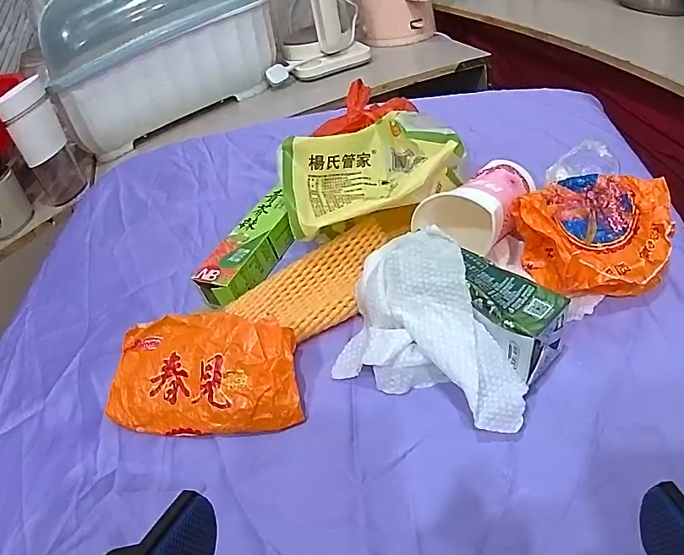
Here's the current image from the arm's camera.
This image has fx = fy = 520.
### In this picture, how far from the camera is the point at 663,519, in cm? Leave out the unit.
8.1

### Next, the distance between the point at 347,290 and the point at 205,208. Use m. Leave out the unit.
0.240

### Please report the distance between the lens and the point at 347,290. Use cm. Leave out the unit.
38.1

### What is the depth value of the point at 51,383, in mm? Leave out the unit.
404

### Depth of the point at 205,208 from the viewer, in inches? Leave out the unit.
21.5

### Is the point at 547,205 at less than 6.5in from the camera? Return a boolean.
false

